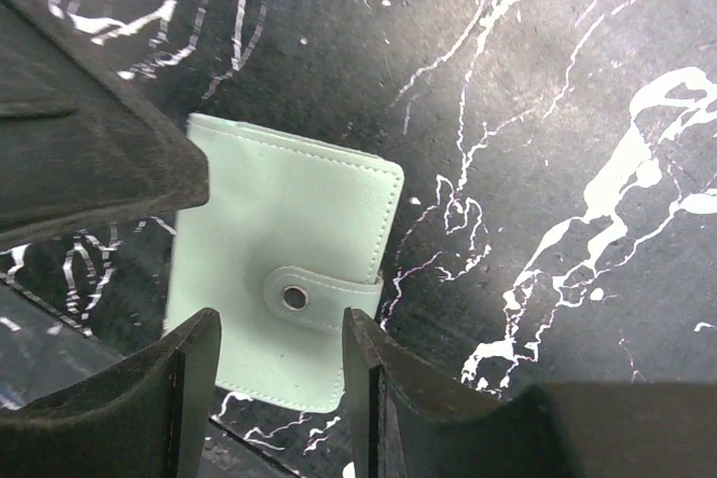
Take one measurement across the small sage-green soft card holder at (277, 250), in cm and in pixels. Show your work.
Real span ≈ 7.9 cm
Edges: (173, 247), (380, 288)
Span in the image = √((380 − 173)² + (288 − 247)²) = 211 px
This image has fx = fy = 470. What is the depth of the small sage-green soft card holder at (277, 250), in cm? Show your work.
Depth = focal length × real span / span in the image = 470 × 7.9 / 211 = 17.6 cm
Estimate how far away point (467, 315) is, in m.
0.178
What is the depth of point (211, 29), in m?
0.166
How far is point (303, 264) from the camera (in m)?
0.168
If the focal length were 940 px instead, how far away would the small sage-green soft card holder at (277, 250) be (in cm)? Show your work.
Depth = focal length × real span / span in the image = 940 × 7.9 / 211 = 35.2 cm
